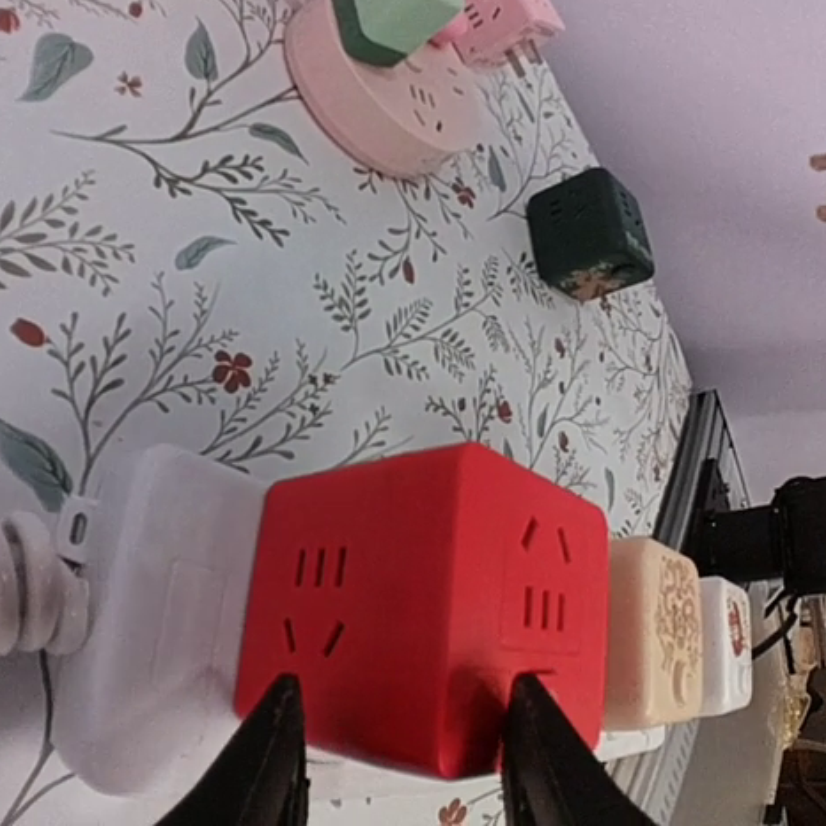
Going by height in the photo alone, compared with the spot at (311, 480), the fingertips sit lower.
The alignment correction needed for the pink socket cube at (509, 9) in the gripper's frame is 62 millimeters right and 166 millimeters up.
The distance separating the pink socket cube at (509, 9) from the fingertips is 367 millimeters.
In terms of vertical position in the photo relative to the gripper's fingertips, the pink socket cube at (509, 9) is further up.
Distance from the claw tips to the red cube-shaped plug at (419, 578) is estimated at 22 millimeters.
